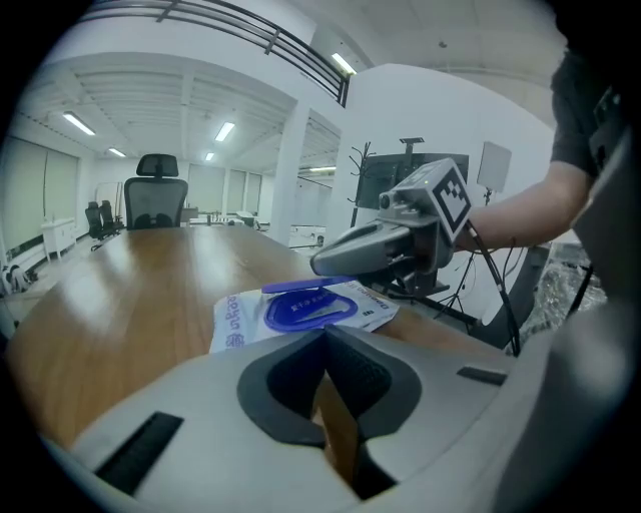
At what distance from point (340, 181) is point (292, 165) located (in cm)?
82.7

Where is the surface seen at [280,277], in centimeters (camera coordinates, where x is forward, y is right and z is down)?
(29.0, -8.1, 4.2)

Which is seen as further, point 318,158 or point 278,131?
point 318,158

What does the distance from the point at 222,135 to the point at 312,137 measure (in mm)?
1945

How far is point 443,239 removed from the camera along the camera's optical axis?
11.7cm

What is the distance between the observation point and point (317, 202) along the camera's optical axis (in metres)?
2.884

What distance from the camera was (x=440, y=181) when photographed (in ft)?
0.345

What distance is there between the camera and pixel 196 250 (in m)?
0.330

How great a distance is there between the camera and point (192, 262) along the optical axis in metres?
0.270

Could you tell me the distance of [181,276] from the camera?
0.214 metres

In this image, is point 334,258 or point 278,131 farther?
point 278,131

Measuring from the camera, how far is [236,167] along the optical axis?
15.323ft

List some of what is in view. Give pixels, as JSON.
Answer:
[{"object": "blue opening ring", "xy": [299, 312]}, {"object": "lid", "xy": [303, 285]}]

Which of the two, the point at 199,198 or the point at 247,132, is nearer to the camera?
the point at 247,132

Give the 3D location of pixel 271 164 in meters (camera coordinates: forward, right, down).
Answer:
(4.702, -1.759, -3.195)

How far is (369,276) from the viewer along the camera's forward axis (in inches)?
5.67

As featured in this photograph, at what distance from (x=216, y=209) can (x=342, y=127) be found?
5.266 meters

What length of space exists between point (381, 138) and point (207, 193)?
5.796 meters
